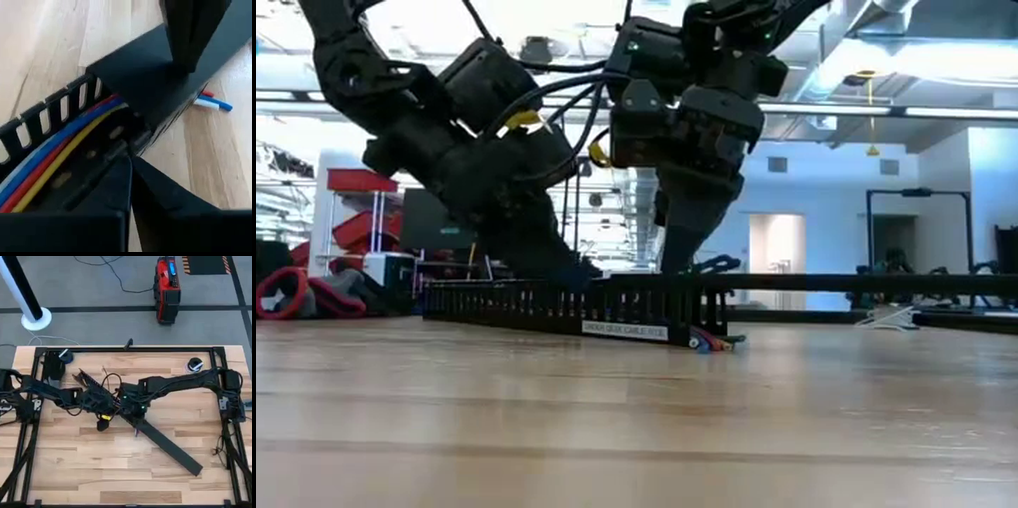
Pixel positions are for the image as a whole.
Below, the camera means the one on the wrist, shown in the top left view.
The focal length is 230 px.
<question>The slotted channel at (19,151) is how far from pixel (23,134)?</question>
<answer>approx 2.0 cm</answer>
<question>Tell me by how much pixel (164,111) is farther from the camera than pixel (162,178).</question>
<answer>Pixel (164,111) is 3.0 cm farther back.</answer>
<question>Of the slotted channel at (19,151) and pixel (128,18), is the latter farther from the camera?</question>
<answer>yes</answer>
